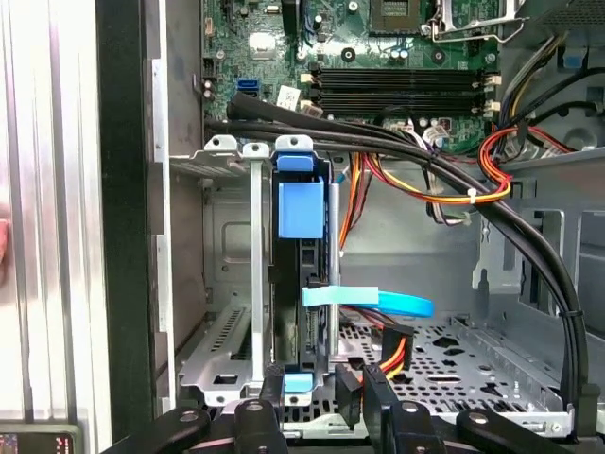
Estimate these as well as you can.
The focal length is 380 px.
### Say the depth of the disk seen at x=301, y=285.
Approx. 0.183 m.

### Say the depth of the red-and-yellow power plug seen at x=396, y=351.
Approx. 0.187 m.

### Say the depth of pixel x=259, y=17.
Approx. 0.303 m.

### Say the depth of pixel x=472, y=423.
Approx. 0.102 m.

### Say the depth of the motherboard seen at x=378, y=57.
Approx. 0.308 m.

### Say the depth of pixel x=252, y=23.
Approx. 0.303 m.

